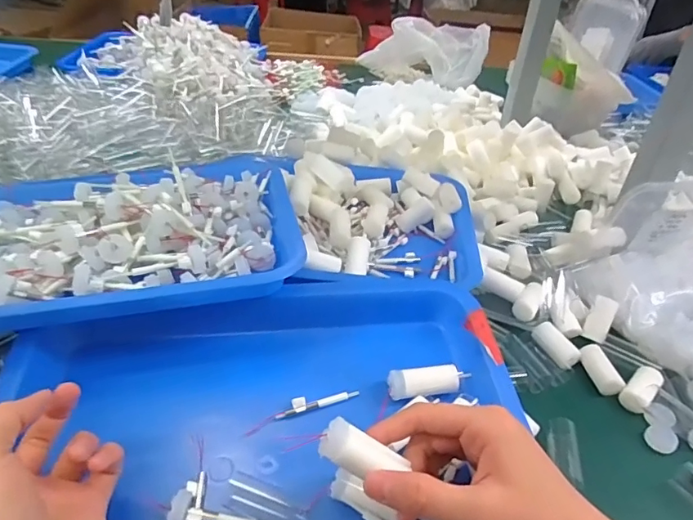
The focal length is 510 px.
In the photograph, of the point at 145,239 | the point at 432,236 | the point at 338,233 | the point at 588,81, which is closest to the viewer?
the point at 145,239

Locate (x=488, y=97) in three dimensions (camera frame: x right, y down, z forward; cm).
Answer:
(25.5, -29.0, 90.5)

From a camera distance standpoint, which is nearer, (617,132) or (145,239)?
(145,239)

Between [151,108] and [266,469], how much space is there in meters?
0.539

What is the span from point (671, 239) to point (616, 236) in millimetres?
59

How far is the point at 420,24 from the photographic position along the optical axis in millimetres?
908

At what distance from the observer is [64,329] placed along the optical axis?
36.1cm

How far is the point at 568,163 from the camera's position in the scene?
2.245 feet

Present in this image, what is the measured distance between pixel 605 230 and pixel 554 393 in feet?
0.588

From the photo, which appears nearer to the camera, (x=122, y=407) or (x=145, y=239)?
(x=122, y=407)

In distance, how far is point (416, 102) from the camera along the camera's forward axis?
0.824 metres

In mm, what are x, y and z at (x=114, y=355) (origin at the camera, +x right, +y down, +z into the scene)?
(-164, 68, 365)

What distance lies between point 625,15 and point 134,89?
71.4 centimetres

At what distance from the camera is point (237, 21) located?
266.4 centimetres

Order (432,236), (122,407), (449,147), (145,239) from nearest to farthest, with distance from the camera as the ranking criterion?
(122,407) < (145,239) < (432,236) < (449,147)

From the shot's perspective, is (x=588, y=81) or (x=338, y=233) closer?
(x=338, y=233)

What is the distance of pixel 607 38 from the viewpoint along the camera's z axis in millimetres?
788

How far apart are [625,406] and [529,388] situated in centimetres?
7.8

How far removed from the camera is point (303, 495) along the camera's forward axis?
30.6 centimetres

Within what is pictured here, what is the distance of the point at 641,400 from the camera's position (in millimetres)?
379

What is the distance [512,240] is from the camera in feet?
1.823

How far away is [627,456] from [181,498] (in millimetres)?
304

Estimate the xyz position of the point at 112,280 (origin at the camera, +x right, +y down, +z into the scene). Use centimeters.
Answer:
(-15.7, 1.4, 34.5)
